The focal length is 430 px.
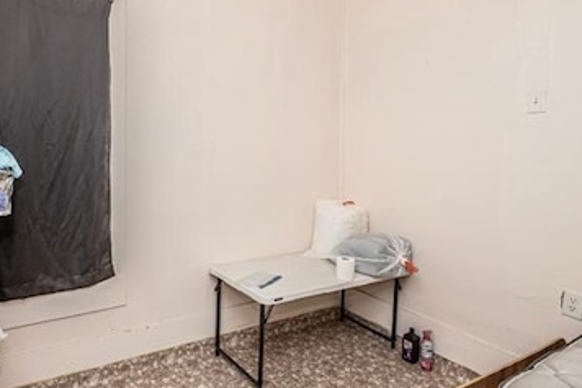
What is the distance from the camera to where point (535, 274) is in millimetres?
2294

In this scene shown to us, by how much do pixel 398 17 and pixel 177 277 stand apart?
202 cm

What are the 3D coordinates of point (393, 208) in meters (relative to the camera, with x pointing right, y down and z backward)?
(0.59, 0.07, -2.82)

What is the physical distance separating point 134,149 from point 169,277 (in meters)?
0.73

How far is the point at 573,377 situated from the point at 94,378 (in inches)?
75.4

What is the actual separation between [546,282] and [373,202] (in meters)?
0.97

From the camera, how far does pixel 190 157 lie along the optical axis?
232 cm

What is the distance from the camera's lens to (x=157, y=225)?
2.25m

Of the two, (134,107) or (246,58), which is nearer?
(134,107)

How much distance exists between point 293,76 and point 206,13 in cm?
70

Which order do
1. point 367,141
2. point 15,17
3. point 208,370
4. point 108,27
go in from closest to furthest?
point 15,17
point 108,27
point 208,370
point 367,141

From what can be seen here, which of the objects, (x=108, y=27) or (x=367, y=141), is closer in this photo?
(x=108, y=27)

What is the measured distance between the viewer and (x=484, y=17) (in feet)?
7.65

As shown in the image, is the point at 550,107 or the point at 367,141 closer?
the point at 550,107

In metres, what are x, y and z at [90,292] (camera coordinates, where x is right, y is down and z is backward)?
(-1.00, 0.49, -2.05)

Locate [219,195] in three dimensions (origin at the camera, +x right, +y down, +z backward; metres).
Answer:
(-0.43, 0.01, -2.48)

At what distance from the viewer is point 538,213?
2.26 metres

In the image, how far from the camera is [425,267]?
2.69 metres

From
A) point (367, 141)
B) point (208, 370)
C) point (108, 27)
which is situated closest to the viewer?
point (108, 27)

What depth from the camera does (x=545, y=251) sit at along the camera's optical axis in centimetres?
226

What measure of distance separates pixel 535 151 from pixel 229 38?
5.34 ft

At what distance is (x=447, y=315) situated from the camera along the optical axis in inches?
103

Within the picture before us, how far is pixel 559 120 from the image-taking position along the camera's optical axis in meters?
2.16
